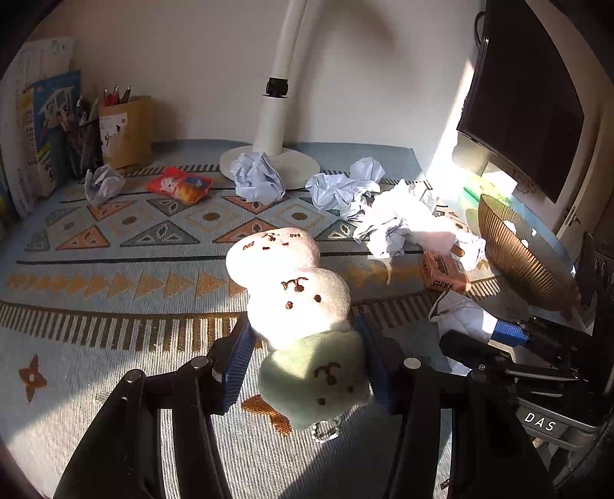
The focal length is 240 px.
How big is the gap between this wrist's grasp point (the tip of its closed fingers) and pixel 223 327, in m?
0.060

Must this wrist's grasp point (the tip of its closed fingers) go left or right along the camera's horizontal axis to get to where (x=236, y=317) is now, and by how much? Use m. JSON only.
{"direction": "left", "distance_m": 0.048}

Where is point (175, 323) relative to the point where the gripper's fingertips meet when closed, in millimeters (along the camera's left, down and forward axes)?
(89, 12, 11)

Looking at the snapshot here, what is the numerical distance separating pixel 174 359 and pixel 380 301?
0.167 m

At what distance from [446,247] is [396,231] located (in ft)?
0.276

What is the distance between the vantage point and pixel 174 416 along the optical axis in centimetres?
4.8

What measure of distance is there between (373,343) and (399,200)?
0.219 meters

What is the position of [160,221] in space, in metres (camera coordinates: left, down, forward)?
(0.153, -0.037, 0.216)

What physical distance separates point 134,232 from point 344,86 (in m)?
0.419

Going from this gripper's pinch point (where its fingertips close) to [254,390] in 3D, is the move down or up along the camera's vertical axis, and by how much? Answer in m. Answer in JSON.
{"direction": "down", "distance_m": 0.045}

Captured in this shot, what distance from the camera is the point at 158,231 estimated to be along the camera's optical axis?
20.4 centimetres

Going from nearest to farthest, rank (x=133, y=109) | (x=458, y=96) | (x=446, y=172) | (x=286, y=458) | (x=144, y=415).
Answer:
(x=144, y=415) → (x=286, y=458) → (x=133, y=109) → (x=458, y=96) → (x=446, y=172)

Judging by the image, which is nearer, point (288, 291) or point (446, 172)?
point (288, 291)

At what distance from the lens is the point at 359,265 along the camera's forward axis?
225 mm

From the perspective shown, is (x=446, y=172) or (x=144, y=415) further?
(x=446, y=172)

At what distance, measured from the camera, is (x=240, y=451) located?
0.092 metres

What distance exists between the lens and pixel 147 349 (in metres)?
0.122

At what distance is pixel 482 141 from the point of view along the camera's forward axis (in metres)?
0.370

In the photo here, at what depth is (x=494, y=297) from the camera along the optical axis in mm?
229

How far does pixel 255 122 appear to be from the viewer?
1.235 feet

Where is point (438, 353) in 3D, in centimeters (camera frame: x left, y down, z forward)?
(-11.2, 8.1, 16.2)

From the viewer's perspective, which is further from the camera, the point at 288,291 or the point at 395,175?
the point at 395,175

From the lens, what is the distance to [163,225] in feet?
0.693

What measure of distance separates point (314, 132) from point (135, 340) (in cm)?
43.9

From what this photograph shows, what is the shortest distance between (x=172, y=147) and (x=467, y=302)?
47.8 cm

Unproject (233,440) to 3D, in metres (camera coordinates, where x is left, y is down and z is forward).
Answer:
(0.039, 0.101, 0.097)

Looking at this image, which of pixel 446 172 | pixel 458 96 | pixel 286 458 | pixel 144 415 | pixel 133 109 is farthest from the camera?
pixel 446 172
